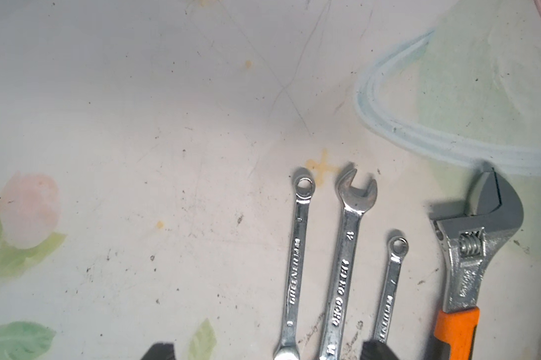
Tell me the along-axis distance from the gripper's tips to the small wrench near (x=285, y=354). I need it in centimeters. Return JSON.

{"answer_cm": 7.7}

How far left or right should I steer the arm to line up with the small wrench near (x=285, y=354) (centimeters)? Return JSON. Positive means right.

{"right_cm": 1.1}

